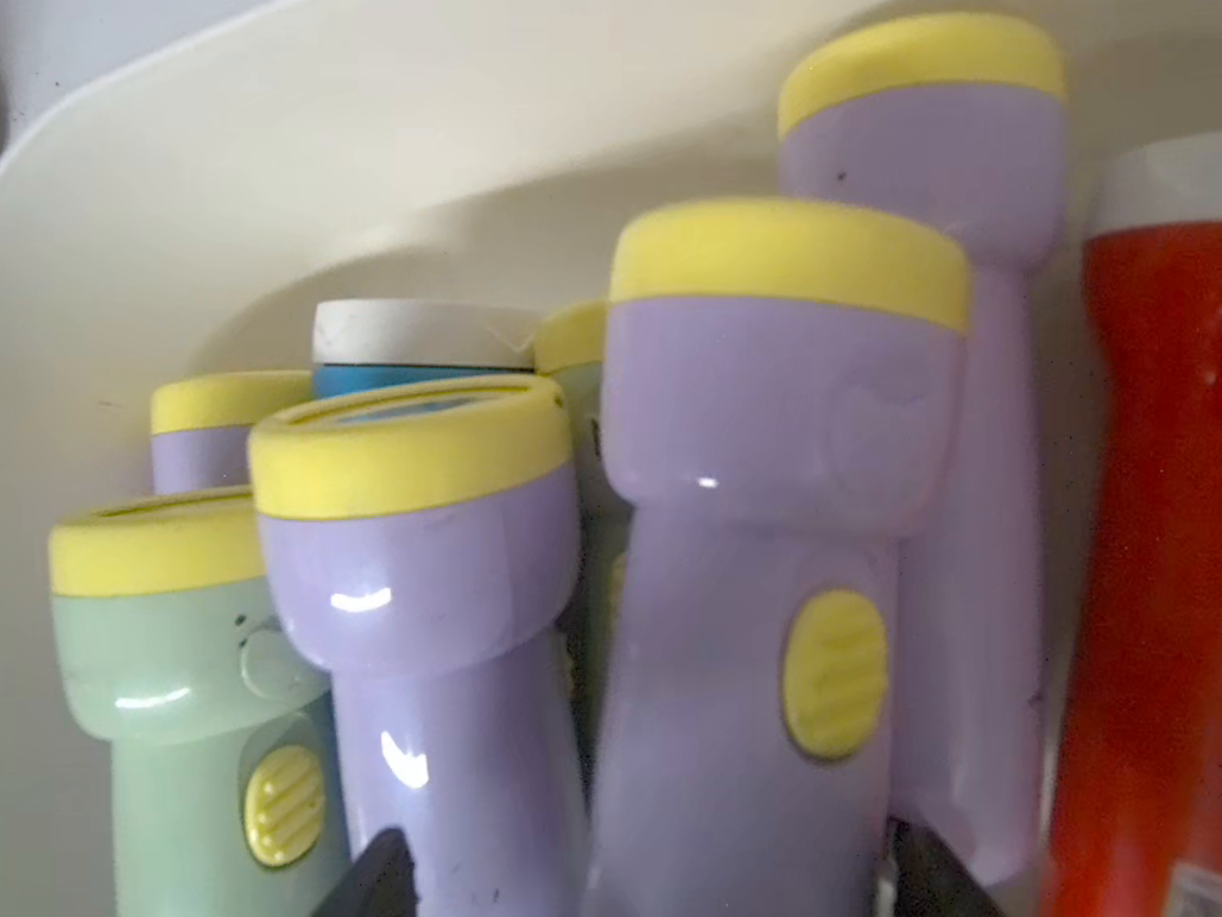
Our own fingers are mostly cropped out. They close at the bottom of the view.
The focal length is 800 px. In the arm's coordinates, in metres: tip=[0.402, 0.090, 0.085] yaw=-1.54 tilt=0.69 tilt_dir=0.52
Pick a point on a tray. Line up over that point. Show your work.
Tray: pixel (386, 81)
Going straight down, the gripper lands at: (660, 871)
Error right in the picture: about -0.057 m
Error up in the picture: about 0.110 m
Picture right, in the arm's axes = (cos(yaw), sin(yaw)) = (cos(-1.54), sin(-1.54)) = (0.031, -1.000)
Picture up, in the arm's axes = (-sin(yaw), cos(yaw)) = (1.000, 0.031)
Move = error right * picture right + error up * picture up = -0.057 * (0.031, -1.000) + 0.110 * (1.000, 0.031) = (0.108, 0.060) m
New position = tip + move = (0.402, 0.090) + (0.108, 0.060) = (0.510, 0.150) m
Distance to move = sqrt(0.108^2 + 0.060^2) = 0.124 m
Lined up before moving (within 0.02 m)? 0.124 >= 0.02, so no
